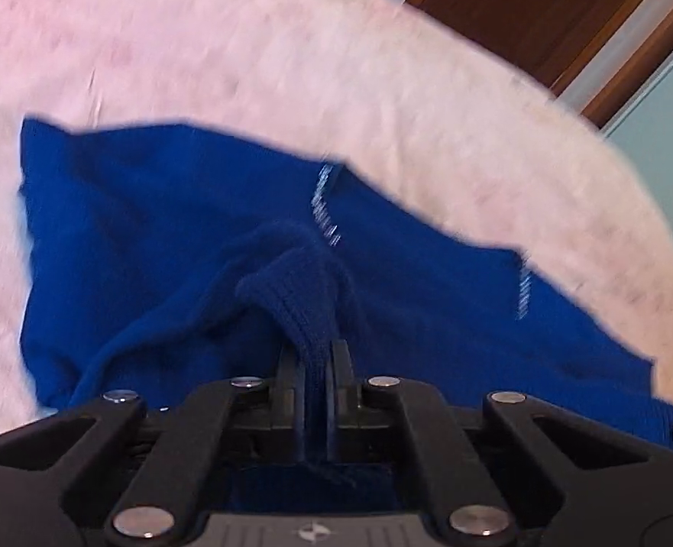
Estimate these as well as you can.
- What's the camera depth reading for the point at (247,214) in centimeters?
- Roughly 28.6 centimeters.
- How much distance lies between the point at (539,311) and the small royal-blue knitted garment at pixel (182,226), point to point in centimeters?
- Roughly 28.0 centimeters.
